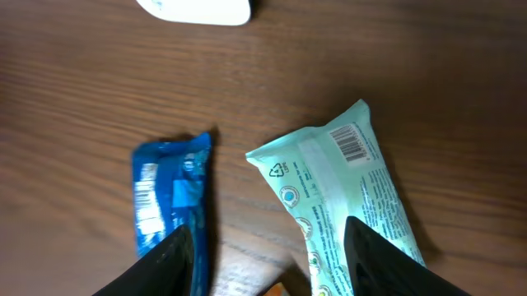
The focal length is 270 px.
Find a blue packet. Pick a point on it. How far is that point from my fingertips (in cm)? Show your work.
Where the fingertips would meet: pixel (260, 244), depth ≈ 9.5 cm
Blue packet: pixel (169, 163), depth ≈ 18.3 cm
Ahead = object depth − fingertip depth = 18.3 − 9.5 = 8.8 cm
Right of the fingertips ≈ -6.3 cm
Down from the fingertips ≈ -2.4 cm
Distance = √(ahead² + right² + down²) = √(8.8² + (-6.3)² + (-2.4)²) = 11.1 cm
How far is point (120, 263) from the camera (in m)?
0.205
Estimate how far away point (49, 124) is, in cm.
22.8
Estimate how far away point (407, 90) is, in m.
0.181
